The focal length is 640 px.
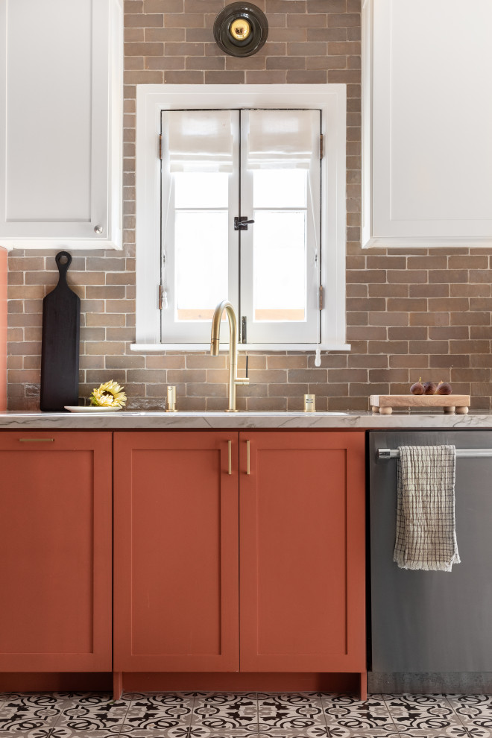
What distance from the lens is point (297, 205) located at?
289 cm

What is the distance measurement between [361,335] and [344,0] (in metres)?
1.49

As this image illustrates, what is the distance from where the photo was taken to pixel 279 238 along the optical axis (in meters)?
2.89

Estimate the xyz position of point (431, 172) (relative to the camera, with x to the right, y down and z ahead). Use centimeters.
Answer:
(74, -78, 252)

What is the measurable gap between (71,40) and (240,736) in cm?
262

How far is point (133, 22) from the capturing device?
9.33ft

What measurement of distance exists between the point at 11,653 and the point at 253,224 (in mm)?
1970

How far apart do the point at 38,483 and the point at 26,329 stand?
870 mm

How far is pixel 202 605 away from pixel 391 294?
5.05 feet

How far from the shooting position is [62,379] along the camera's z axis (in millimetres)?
2773

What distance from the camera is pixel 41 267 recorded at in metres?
2.85

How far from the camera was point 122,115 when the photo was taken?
2.84m

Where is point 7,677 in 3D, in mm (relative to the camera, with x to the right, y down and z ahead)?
(-884, 1143, 2355)

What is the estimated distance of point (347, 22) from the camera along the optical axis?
9.30 feet

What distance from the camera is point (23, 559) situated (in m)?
2.23

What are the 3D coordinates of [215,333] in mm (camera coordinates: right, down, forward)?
(-119, -139, 2504)

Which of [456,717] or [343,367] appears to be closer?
[456,717]

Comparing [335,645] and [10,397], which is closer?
[335,645]

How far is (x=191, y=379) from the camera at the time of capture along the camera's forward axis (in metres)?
2.82

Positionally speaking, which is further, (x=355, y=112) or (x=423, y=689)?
(x=355, y=112)

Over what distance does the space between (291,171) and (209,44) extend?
0.67 metres
